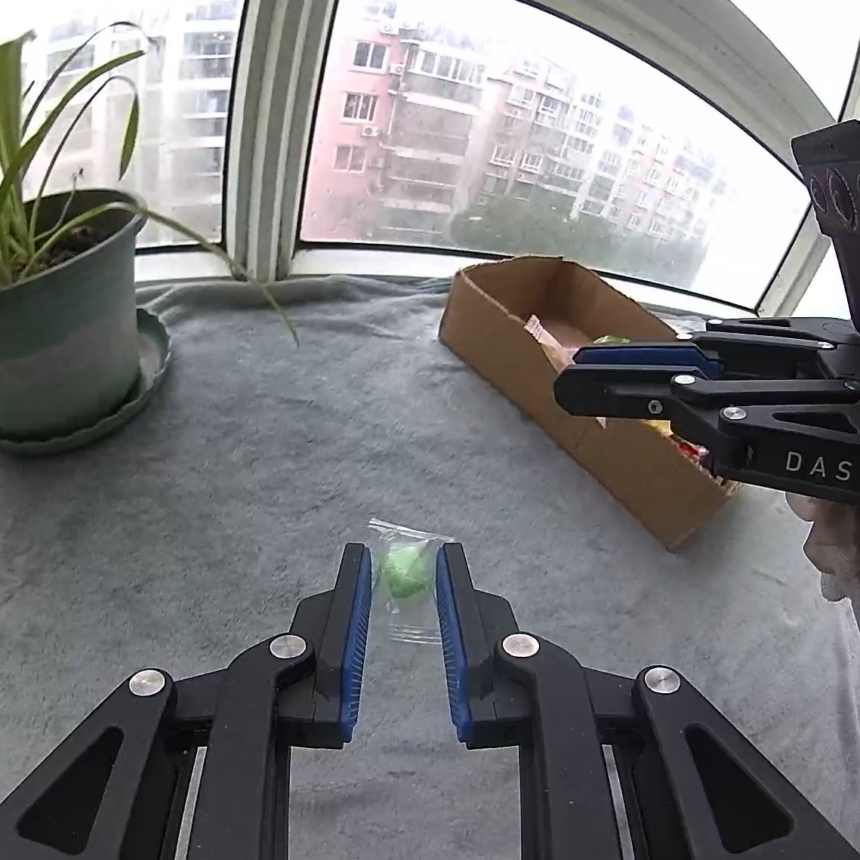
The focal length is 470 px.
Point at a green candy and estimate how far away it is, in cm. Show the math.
Location: (405, 571)
Endpoints: (397, 548), (412, 595)
Apparent size = √((412 − 397)² + (595 − 548)²) = 49 px
True size ≈ 1.4 cm
Depth = focal length × true size / apparent size = 470 × 1.4 / 49 = 13.4 cm
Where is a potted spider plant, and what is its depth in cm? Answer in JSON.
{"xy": [24, 285], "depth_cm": 14.6}
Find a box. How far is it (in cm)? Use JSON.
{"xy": [632, 458], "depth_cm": 26.6}
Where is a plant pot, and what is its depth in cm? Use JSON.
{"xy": [44, 352], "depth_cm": 18.0}
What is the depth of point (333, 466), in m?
0.261
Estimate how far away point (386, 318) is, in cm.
37.9
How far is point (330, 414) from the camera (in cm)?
29.0
